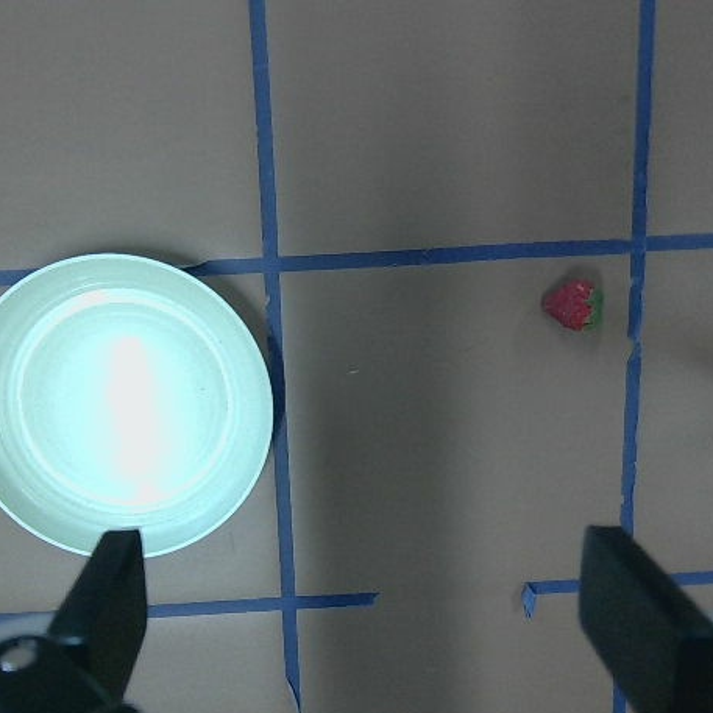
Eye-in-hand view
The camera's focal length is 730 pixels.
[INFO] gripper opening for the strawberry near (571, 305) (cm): 3.0
